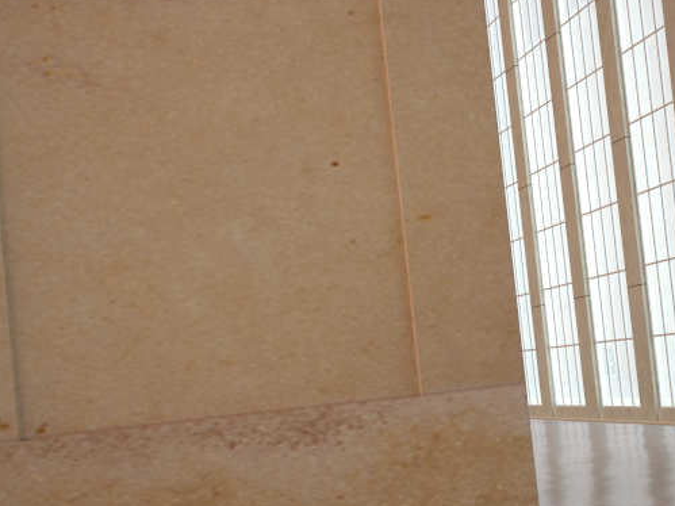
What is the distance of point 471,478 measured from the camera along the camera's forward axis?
5.88 metres

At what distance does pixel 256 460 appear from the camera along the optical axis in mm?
5686

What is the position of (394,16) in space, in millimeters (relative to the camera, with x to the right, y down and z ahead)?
(286, -1180, 6087)

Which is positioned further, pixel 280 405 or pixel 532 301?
pixel 532 301

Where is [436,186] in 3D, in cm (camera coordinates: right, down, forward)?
(50, -33, 603)

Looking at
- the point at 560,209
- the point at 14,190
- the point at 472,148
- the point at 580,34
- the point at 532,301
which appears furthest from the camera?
the point at 532,301

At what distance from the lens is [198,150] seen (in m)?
5.84

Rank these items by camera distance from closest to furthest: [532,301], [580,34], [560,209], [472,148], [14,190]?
[14,190], [472,148], [580,34], [560,209], [532,301]

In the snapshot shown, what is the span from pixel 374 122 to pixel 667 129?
2179cm

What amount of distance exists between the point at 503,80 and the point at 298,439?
3171 centimetres

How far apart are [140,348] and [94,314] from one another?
0.27 meters

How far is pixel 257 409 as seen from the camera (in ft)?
18.9

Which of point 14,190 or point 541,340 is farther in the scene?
point 541,340

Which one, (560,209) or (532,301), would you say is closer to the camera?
(560,209)

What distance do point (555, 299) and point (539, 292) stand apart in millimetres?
848

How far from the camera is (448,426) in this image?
232 inches

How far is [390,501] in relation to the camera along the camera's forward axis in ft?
19.0

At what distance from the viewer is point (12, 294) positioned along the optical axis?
559 centimetres

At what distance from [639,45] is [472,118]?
22787 millimetres

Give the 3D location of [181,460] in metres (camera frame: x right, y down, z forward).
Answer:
(-0.73, 0.98, 5.62)

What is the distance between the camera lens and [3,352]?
217 inches

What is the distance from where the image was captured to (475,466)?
590 centimetres

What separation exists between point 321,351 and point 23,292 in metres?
1.43
